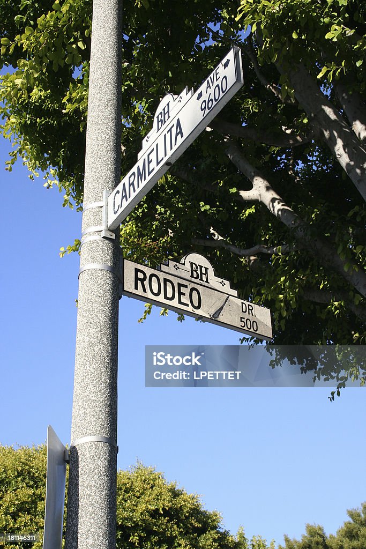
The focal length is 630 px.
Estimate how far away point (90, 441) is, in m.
3.168
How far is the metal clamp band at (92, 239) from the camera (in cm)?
371.3
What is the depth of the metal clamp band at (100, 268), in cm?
360.5
